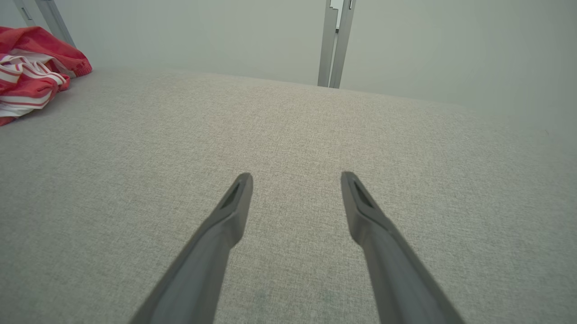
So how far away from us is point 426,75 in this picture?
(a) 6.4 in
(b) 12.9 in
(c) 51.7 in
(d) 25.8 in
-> d
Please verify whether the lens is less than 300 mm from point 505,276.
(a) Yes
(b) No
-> a
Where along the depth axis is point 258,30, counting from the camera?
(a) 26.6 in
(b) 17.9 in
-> a
